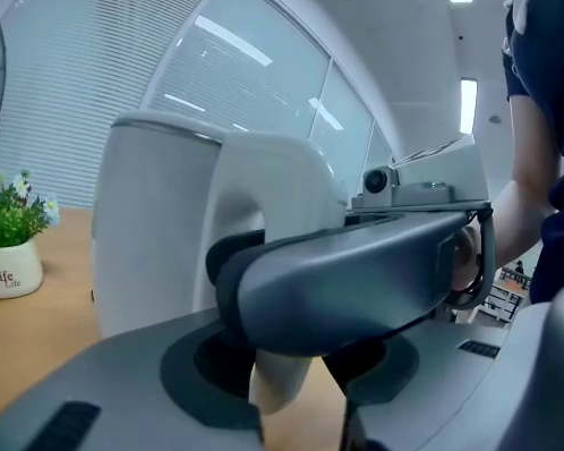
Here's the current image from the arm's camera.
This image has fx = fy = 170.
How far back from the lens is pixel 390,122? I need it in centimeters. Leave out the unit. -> 222.4
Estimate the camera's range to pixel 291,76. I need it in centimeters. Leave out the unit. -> 96.5
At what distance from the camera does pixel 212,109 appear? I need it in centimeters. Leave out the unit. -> 75.1
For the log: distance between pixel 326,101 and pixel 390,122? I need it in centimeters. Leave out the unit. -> 178.0
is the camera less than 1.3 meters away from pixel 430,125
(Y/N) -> N
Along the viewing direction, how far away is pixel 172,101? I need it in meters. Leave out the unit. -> 0.616
